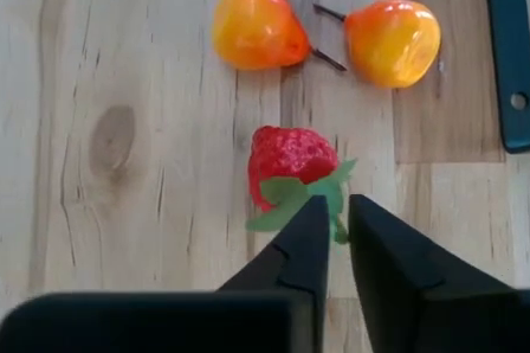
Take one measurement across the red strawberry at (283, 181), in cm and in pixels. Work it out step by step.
Physical size ≈ 3.3 cm
Opposite edges: (248, 178), (343, 188)
Size in pixels = sqrt((343 - 248)^2 + (188 - 178)^2) = 96 px
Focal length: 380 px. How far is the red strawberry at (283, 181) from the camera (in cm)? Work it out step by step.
Depth = focal length * physical size / size in pixels = 380 * 3.3 / 96 = 13.1 cm
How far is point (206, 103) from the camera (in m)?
0.15
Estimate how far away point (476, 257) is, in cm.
14.3
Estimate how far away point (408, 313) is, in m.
0.06
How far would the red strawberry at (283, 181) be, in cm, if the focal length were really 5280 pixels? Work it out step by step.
Depth = focal length * physical size / size in pixels = 5280 * 3.3 / 96 = 181.5 cm
